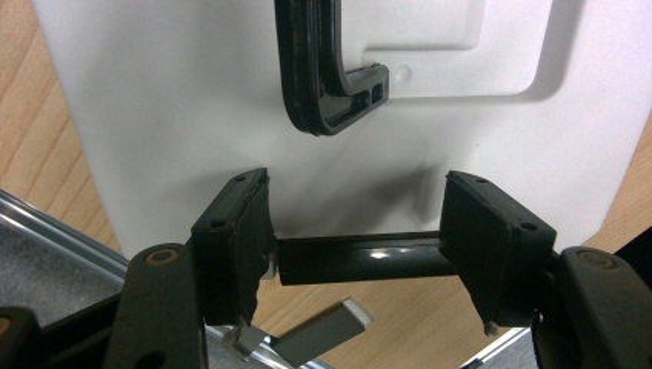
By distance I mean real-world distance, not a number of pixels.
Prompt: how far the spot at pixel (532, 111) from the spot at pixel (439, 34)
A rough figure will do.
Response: ~39 millimeters

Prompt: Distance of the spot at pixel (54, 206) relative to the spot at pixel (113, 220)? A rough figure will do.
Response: They're about 45 millimeters apart.

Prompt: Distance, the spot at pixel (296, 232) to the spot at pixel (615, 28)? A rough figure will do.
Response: About 113 millimeters.

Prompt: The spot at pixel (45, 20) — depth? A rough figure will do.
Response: Close to 84 millimeters.

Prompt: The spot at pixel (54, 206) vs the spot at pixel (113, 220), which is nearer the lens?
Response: Pretty sure it's the spot at pixel (113, 220).

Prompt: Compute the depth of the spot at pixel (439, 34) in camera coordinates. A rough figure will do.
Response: Around 95 millimeters.

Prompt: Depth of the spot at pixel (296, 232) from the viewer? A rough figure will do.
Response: The camera is 112 millimeters from the spot at pixel (296, 232).

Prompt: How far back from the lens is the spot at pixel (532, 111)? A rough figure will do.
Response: 103 millimeters, roughly.

